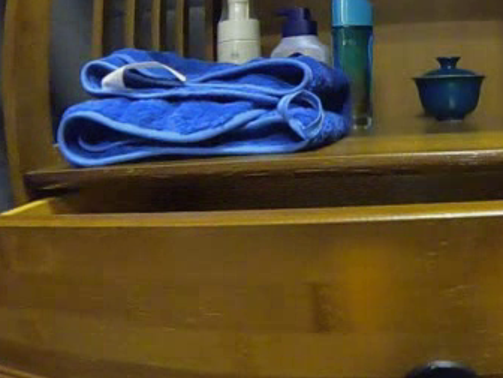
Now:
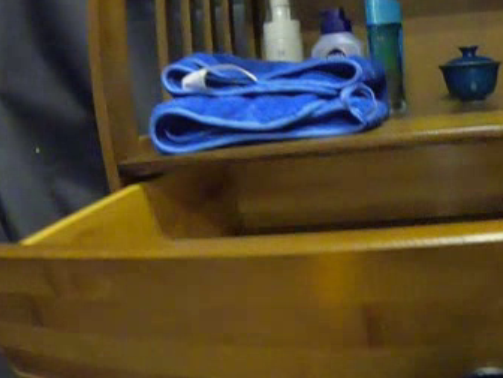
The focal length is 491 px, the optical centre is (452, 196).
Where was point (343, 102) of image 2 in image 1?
[282, 113]
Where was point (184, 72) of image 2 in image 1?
[106, 69]
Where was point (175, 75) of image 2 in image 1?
[96, 72]
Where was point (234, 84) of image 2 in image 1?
[158, 86]
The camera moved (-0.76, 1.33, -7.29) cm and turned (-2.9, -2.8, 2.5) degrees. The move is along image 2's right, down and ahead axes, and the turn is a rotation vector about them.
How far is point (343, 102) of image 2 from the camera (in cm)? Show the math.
Match in image 1: (282, 113)
Lens distortion: too large to triangulate
Depth by eye ≈ 32.0 cm
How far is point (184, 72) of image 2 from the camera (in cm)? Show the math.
Match in image 1: (106, 69)
Lens distortion: too large to triangulate
Depth by eye ≈ 33.9 cm
